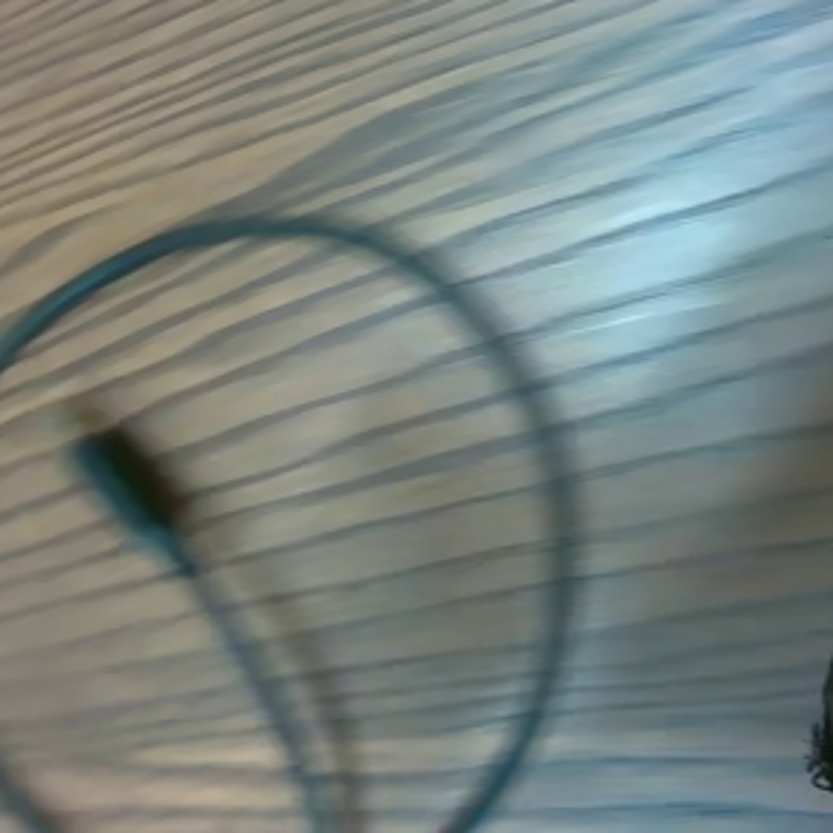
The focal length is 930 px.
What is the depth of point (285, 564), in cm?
19.0
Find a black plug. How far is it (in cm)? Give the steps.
Pixel: (117, 467)
Edges: (65, 410), (186, 547)
Size in the image = √((186 − 65)² + (547 − 410)²) = 183 px
True size ≈ 4.3 cm
Depth = focal length × true size ÷ size in the image = 930 × 4.3 ÷ 183 = 21.9 cm
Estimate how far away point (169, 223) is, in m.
0.201
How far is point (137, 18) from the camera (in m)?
0.203
